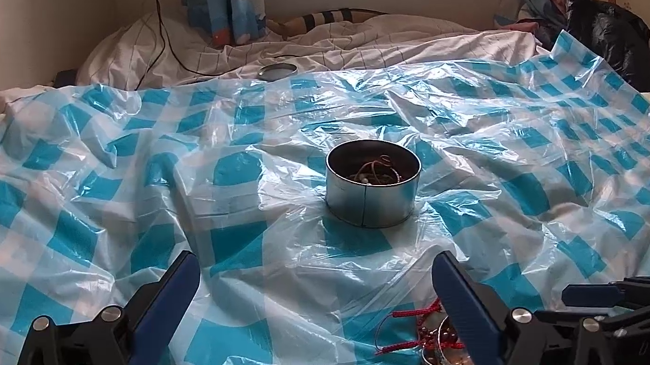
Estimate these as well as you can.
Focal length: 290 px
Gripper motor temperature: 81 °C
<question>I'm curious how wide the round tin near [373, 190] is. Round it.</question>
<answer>about 9 cm</answer>
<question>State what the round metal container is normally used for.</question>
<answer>Storing small items</answer>
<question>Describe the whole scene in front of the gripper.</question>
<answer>A shiny plastic sheet with a blue and white checked pattern is spread out, with pale rumpled fabric behind it. An open round metal tin with some thin reddish strands inside stands near the middle. Closer to the camera, a small pile of red and metallic items lies near the right gripper finger.</answer>
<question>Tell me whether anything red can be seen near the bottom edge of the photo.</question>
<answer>Yes, there are red items near the bottom edge.</answer>
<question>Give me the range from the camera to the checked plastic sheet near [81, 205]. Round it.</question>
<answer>about 27 cm</answer>
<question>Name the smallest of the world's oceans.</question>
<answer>The Arctic Ocean</answer>
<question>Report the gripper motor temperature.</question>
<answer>The gripper motor temperature is 81 °C.</answer>
